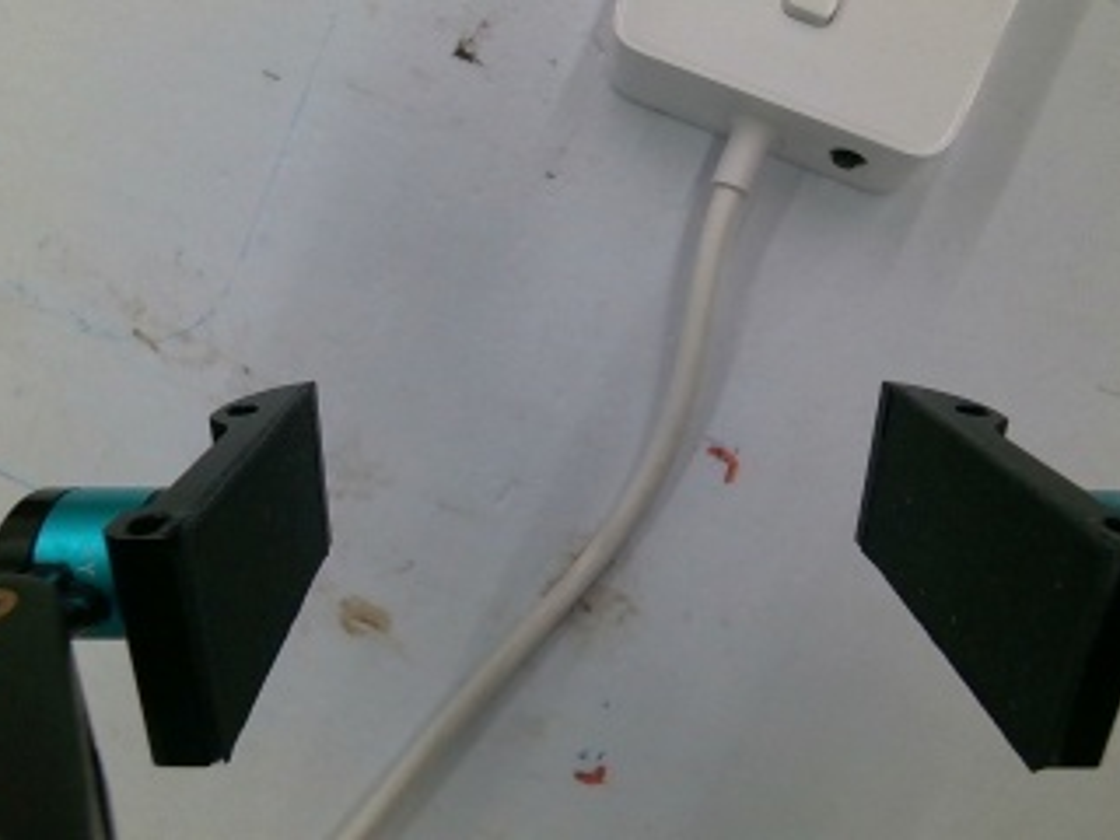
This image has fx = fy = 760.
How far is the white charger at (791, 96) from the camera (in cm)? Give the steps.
Real size ≈ 8.3 cm
Edge pixels: (628, 96), (974, 96)
Size in the image = 974 - 628 = 346 px
Depth = focal length * real size / size in the image = 760 * 8.3 / 346 = 18.2 cm
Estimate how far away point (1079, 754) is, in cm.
7.3
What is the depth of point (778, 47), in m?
0.18
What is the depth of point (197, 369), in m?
0.23
